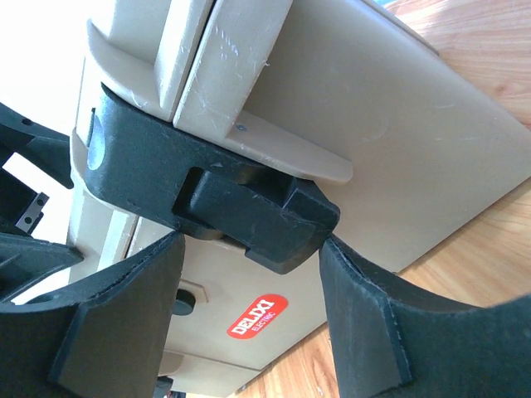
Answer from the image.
If you sort the black latch @ (150, 169) and the red label @ (268, 306) by negative x ascending, which is at index 0, the red label @ (268, 306) or the black latch @ (150, 169)?

the red label

If you extend the line from the black latch @ (150, 169) through the red label @ (268, 306) beyond the red label @ (268, 306), does it keep heading left or right horizontally?

right

If a depth image from this camera shows near things brighter, would the black latch @ (150, 169) appear darker than the red label @ (268, 306)?

no

